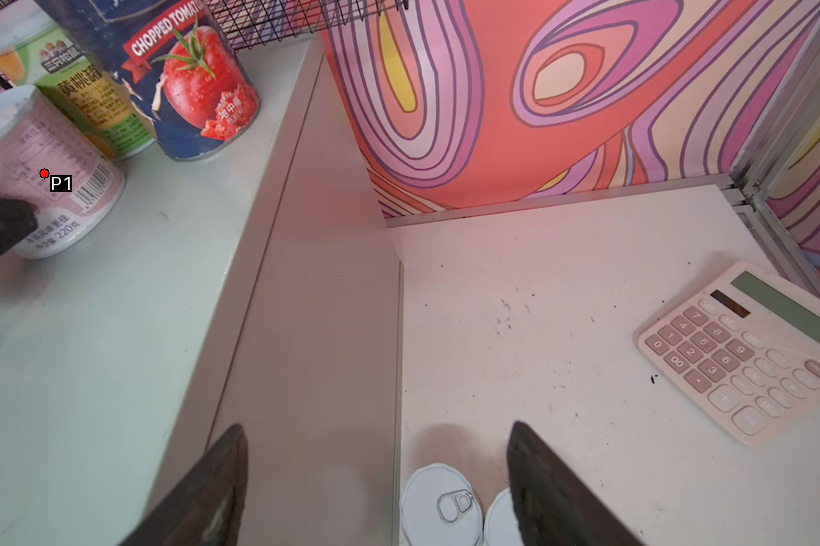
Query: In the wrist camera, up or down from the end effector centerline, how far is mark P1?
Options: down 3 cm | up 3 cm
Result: up 3 cm
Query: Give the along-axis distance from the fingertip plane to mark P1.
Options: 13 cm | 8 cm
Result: 13 cm
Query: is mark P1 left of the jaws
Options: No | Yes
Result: Yes
